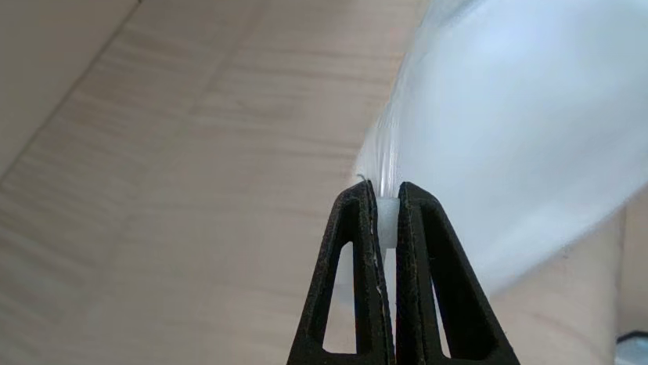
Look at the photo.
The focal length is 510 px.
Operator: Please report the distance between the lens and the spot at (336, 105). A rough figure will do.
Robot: That's 0.32 m.
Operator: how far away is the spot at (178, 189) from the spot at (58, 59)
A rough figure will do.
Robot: 0.13 m or so.
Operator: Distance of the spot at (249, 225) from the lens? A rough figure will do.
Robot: 0.27 m from the camera.
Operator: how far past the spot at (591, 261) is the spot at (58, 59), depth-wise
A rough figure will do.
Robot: by 0.11 m
